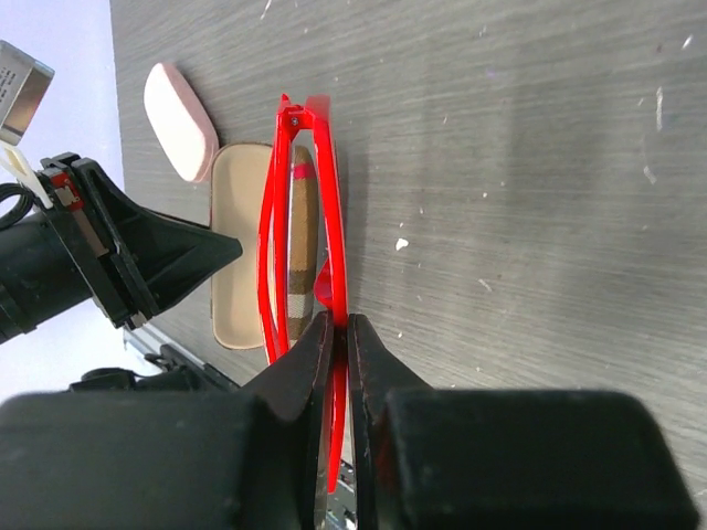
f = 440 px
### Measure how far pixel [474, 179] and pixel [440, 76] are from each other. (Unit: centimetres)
6.4 centimetres

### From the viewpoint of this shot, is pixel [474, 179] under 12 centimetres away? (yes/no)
No

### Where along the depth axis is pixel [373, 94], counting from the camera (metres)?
0.289 metres

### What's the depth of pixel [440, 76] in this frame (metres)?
0.251 metres

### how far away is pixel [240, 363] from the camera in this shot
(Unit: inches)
18.9 inches

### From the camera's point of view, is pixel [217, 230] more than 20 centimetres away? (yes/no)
Yes

